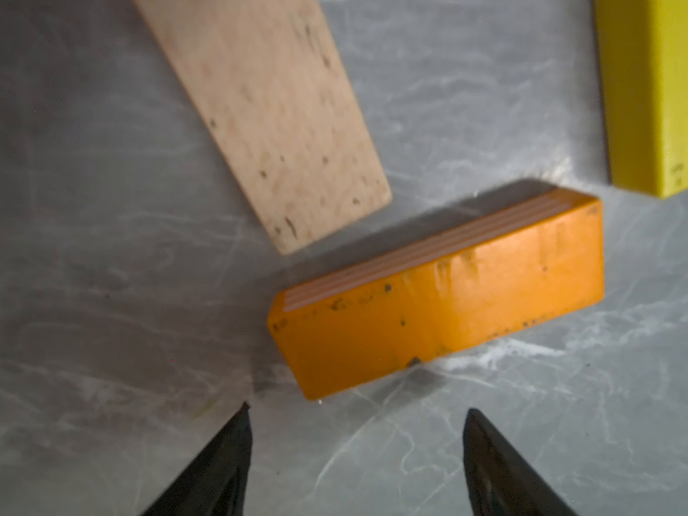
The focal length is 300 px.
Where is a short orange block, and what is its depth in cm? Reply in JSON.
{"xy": [512, 269], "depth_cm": 7.7}
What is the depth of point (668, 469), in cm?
13.5
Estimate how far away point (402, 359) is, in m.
0.085
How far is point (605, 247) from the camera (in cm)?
9.2
